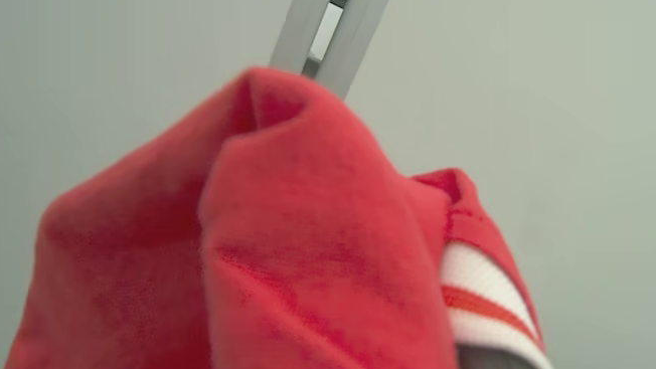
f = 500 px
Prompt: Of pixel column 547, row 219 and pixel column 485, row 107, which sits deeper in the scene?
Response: pixel column 547, row 219

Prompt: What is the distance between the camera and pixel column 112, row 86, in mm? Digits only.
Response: 508

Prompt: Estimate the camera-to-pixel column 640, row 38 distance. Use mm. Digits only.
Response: 589

